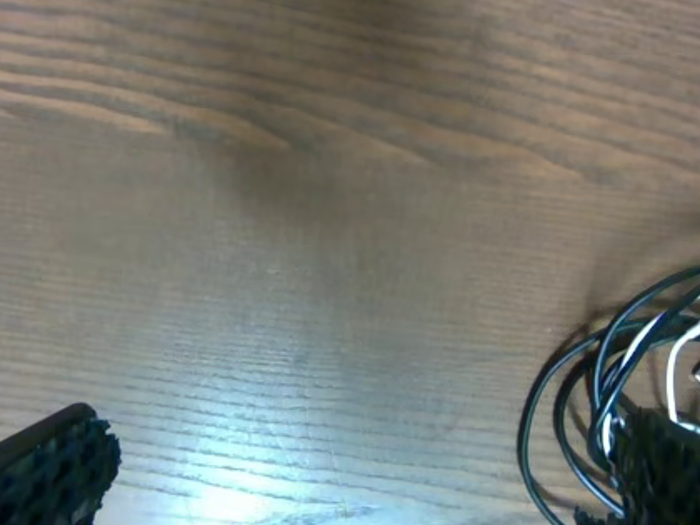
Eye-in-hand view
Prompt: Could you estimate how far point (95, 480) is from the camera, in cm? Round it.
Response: The depth is 10 centimeters.

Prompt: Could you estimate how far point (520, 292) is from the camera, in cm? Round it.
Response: The depth is 29 centimeters.

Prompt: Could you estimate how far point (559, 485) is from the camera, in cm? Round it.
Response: The depth is 29 centimeters.

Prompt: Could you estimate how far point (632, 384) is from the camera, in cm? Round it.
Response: The depth is 30 centimeters.

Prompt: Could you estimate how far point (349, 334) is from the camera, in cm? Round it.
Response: The depth is 28 centimeters.

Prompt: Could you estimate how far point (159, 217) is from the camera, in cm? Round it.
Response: The depth is 27 centimeters.

